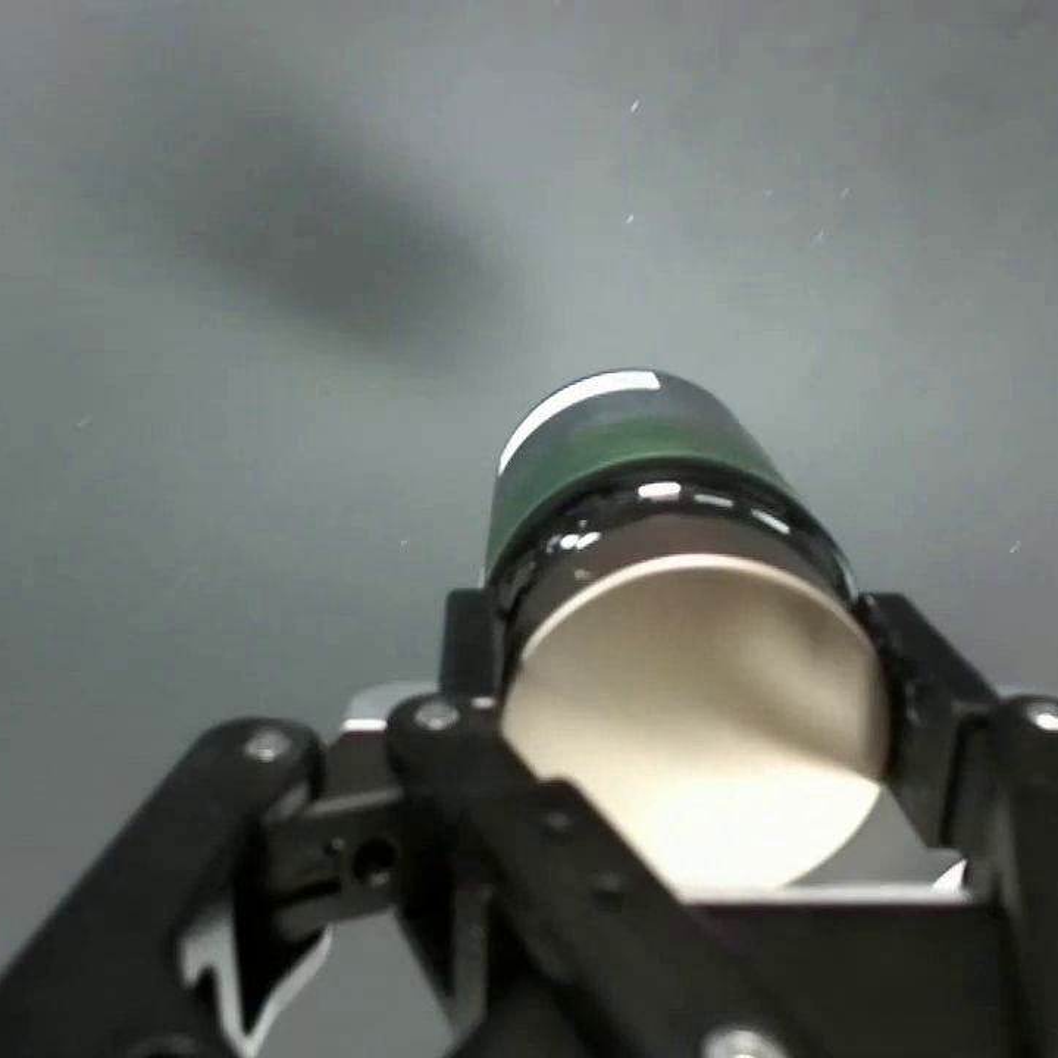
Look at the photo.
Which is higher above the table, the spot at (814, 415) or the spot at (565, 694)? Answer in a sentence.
The one that's higher is the spot at (565, 694).

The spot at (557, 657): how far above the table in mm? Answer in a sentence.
The spot at (557, 657) is 287mm above the table.

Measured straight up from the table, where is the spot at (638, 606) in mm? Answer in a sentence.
The spot at (638, 606) is 287mm above the table.

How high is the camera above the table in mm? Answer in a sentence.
The lens's height over the table is 408mm.

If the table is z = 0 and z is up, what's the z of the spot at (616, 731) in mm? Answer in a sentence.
The spot at (616, 731) is 289mm above the table.

